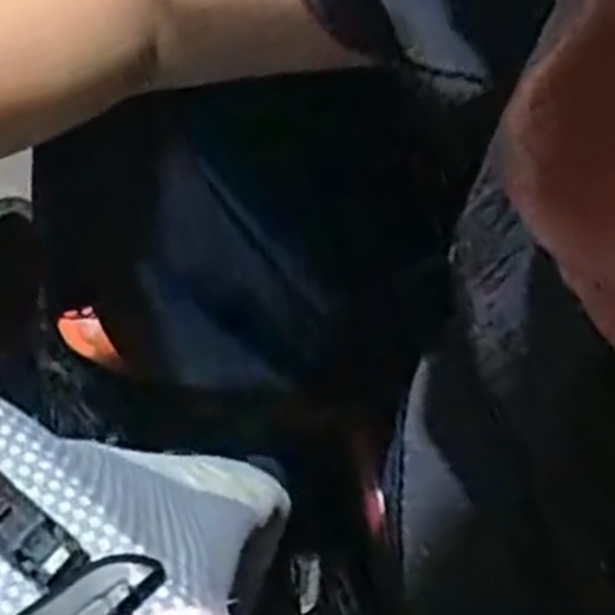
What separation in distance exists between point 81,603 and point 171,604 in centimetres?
3.0

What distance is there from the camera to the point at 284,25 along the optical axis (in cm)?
36.1

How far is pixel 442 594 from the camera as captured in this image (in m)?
0.446

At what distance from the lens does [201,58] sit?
1.200 ft

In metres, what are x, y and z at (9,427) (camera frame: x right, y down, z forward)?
(-0.098, 0.039, 0.318)

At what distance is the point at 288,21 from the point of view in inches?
14.16

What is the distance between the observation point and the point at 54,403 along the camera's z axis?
97.2 centimetres

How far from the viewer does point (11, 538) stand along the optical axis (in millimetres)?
287

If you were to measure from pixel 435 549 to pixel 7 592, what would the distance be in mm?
222

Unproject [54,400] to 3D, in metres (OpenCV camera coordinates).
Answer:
(-0.253, 0.094, 0.972)

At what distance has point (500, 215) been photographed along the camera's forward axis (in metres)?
0.313

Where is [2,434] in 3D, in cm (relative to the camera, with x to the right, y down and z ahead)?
(-10.0, 4.1, 31.7)

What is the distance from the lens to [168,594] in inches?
11.69

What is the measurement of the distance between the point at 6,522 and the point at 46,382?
0.709 meters

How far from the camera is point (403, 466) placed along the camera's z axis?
1.611 ft

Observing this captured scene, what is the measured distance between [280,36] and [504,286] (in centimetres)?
12.5
